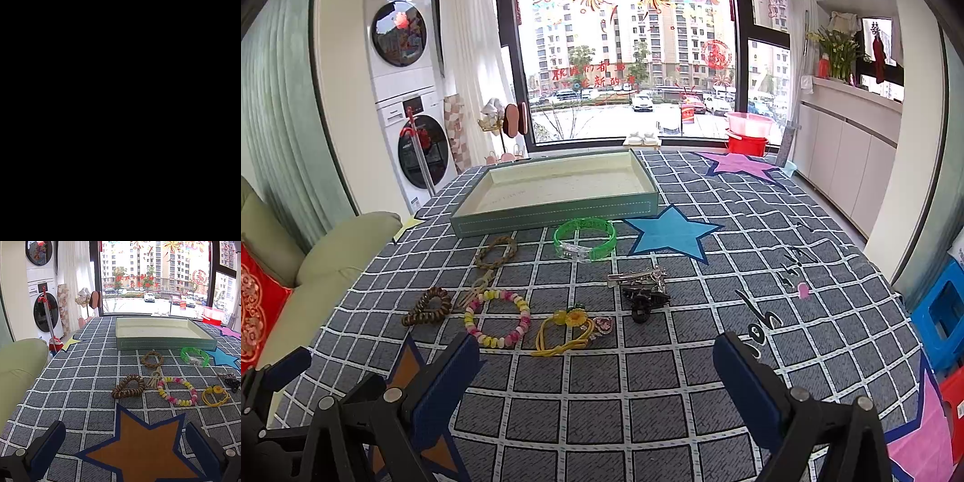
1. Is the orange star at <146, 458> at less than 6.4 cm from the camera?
nope
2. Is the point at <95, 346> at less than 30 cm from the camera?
nope
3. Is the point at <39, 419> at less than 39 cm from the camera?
yep
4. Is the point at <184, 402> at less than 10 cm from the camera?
nope
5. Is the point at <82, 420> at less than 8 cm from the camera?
nope
